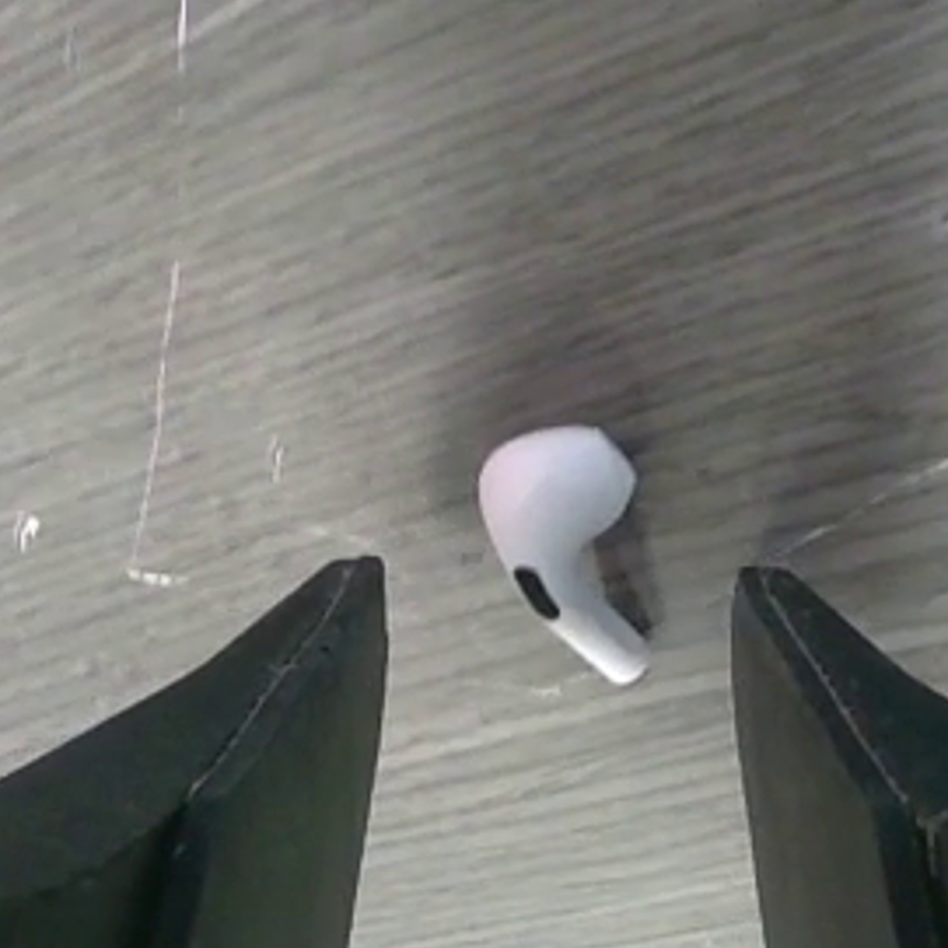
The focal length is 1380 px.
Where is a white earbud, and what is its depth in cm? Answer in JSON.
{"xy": [550, 484], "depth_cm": 14.7}
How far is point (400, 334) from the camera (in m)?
0.15
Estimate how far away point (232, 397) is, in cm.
15.9
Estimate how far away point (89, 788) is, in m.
0.08
